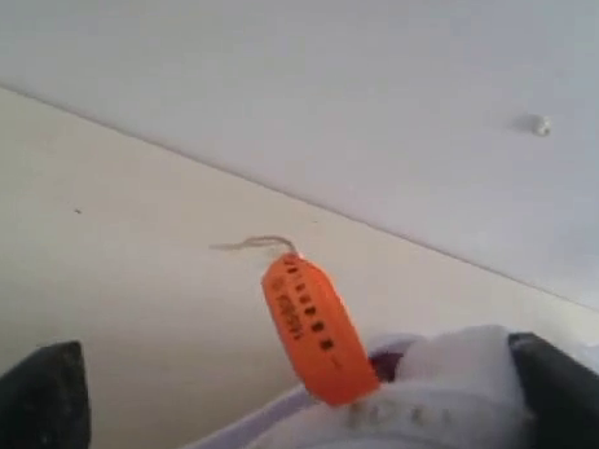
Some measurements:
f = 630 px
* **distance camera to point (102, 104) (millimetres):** 274
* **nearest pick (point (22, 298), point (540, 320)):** point (22, 298)
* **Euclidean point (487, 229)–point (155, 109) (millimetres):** 276
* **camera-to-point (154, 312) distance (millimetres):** 268
